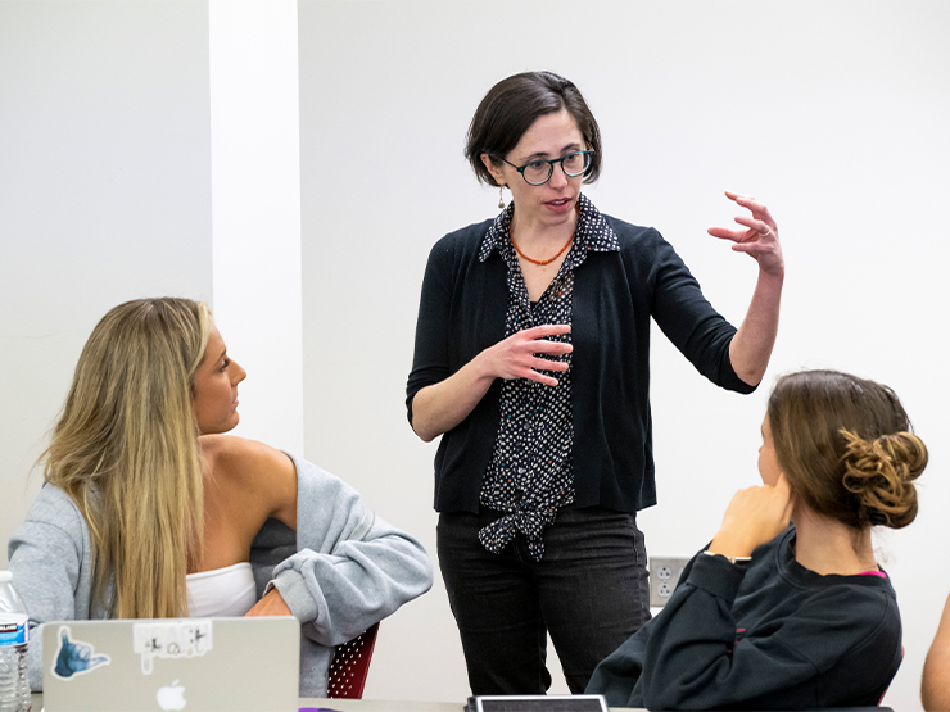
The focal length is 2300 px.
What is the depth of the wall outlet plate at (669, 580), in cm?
423.6
